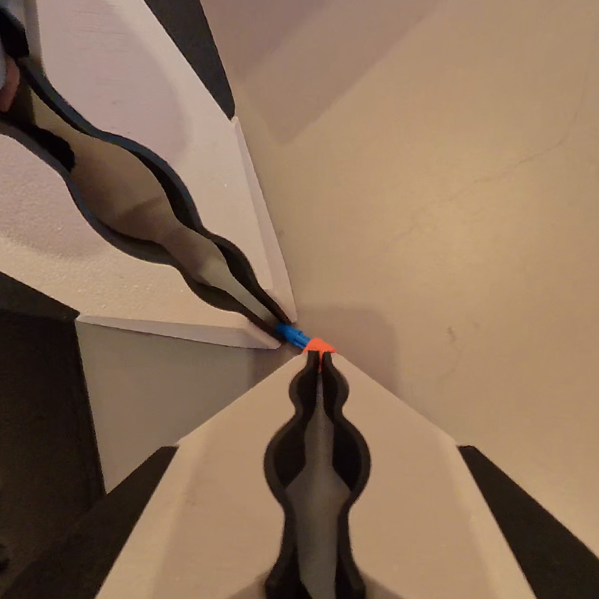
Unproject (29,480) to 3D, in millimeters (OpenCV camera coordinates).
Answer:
(-86, 58, 148)

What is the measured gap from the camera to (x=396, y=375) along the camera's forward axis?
6.07 inches

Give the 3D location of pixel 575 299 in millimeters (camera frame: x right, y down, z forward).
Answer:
(87, 1, 151)

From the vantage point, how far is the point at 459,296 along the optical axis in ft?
0.52

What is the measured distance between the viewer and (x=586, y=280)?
0.501 ft

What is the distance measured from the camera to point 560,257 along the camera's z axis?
157 millimetres

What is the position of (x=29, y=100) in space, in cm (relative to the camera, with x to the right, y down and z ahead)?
(-11.0, -7.7, 22.4)

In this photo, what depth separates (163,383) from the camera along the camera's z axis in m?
0.17

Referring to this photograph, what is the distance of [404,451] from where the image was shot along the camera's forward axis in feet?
0.29

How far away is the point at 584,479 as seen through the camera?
0.430 feet

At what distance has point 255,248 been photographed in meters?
0.14

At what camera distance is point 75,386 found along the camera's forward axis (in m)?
0.17
